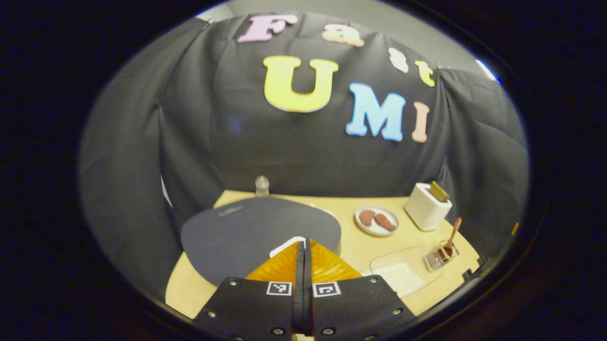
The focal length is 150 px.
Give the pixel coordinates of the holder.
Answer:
(441, 253)

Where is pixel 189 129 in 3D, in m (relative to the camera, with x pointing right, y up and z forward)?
(-0.566, 0.267, 0.550)

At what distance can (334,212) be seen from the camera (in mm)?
695

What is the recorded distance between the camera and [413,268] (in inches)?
13.02

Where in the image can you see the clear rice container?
(403, 272)

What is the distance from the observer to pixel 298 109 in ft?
2.08

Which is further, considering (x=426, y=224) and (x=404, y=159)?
(x=404, y=159)

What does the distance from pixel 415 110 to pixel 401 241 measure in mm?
912

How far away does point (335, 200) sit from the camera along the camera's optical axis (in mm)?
819

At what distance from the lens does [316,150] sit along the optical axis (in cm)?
72.0

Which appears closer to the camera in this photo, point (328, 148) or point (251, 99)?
point (251, 99)

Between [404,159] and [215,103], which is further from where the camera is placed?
[404,159]

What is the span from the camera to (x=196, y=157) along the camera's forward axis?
61.1cm

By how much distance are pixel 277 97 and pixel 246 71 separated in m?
0.24

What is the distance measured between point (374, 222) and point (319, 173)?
38.6 cm

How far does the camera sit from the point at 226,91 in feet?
1.76

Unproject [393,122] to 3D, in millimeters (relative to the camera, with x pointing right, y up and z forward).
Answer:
(519, 361, 731)

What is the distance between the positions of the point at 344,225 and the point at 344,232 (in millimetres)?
52

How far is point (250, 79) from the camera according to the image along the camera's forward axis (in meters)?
0.54
